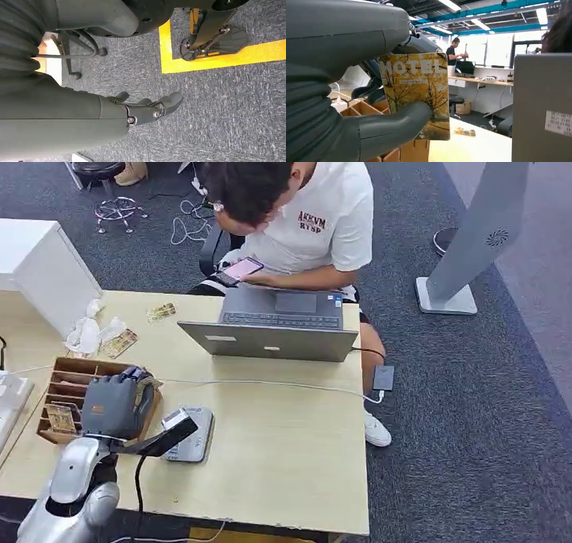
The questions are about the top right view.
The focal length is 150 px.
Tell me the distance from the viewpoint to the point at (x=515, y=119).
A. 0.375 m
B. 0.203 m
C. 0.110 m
B. 0.203 m
